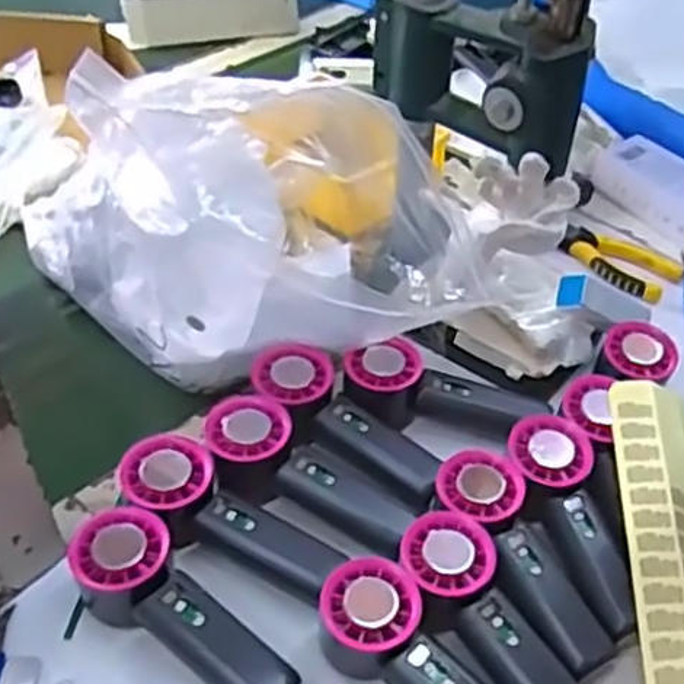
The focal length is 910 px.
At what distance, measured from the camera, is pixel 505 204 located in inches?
25.30

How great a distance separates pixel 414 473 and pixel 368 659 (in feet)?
0.492

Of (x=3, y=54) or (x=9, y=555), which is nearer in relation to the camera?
(x=9, y=555)

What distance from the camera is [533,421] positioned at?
61.8 cm

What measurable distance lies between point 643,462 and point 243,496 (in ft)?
0.894

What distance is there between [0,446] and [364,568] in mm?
214

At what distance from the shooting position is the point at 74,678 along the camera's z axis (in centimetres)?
54.2

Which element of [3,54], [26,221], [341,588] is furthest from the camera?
[3,54]

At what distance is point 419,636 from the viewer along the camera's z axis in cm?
52.2

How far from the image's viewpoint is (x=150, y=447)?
0.603 m

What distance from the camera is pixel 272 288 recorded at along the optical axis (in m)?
0.661

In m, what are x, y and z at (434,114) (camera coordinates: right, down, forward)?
(0.069, -0.168, 0.677)

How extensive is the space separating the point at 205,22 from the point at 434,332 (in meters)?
0.614

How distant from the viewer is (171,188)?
0.545 meters

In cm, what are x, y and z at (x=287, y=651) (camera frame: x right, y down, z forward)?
(-3.2, 18.5, 54.2)

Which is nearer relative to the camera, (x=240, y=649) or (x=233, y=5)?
(x=240, y=649)

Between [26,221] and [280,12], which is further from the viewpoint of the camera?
[280,12]

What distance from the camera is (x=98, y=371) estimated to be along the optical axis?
80.9 centimetres

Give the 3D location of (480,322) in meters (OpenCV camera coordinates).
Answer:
(0.111, -0.016, 0.717)

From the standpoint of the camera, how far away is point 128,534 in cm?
55.2

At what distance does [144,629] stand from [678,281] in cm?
54.6

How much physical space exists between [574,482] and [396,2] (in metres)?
0.357

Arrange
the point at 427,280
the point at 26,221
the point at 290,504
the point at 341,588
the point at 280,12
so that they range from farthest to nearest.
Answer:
the point at 280,12 → the point at 26,221 → the point at 427,280 → the point at 290,504 → the point at 341,588
